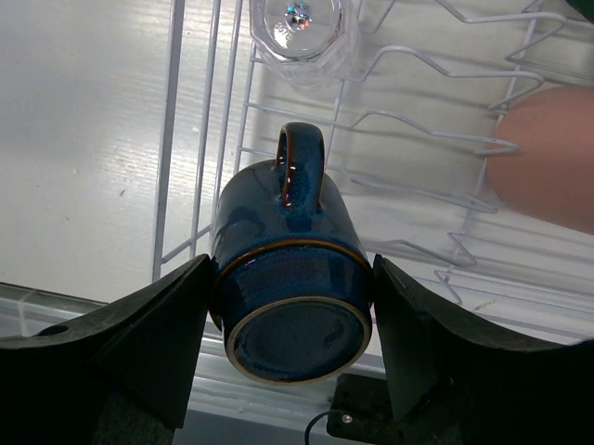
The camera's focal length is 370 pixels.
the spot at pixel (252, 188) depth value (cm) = 14.6
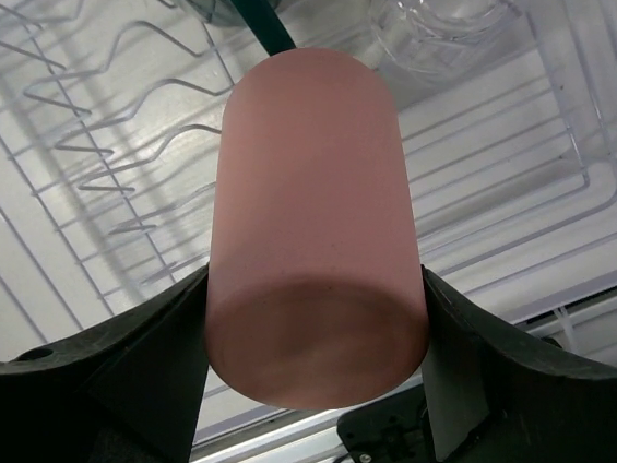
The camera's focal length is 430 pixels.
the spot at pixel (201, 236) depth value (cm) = 34.4
